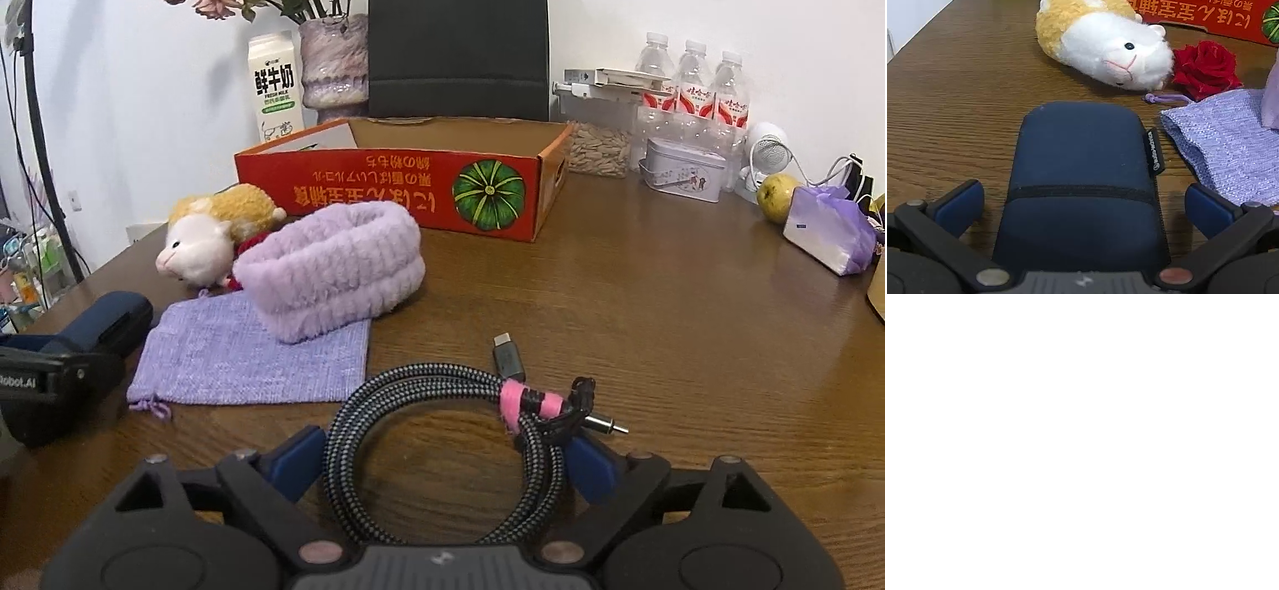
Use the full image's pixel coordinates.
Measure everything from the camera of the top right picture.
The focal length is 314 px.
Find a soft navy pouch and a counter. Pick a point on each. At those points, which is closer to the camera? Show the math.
Soft navy pouch: at (1082, 189), depth ≈ 13.1 cm
Counter: at (928, 98), depth ≈ 22.2 cm
Compare the depths: 13.1 < 22.2
Answer: soft navy pouch
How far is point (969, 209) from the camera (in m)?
0.121
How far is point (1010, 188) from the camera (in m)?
0.136
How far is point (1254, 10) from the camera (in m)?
0.309
